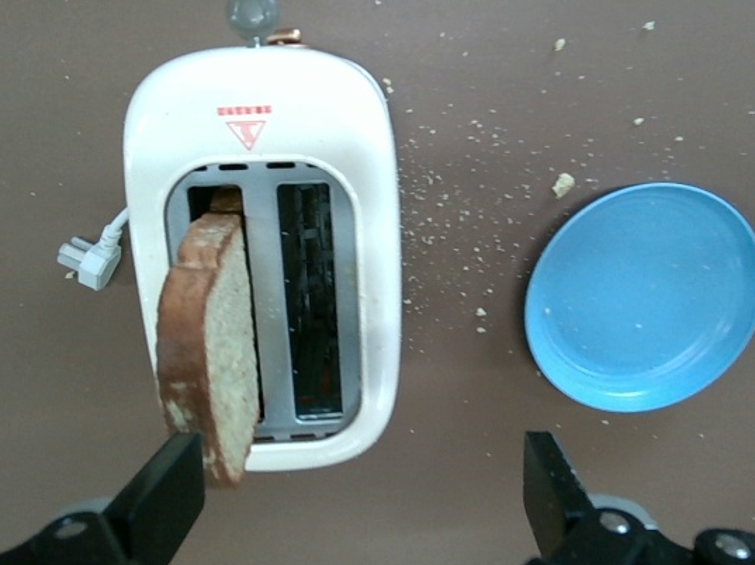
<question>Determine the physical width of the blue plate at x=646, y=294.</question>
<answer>About 196 millimeters.</answer>
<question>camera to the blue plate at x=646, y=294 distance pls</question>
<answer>About 451 millimeters.</answer>
